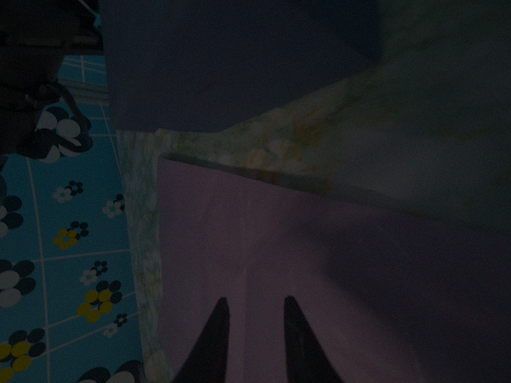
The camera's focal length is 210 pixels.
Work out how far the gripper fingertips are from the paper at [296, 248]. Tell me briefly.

About 4.3 centimetres from the paper at [296, 248].

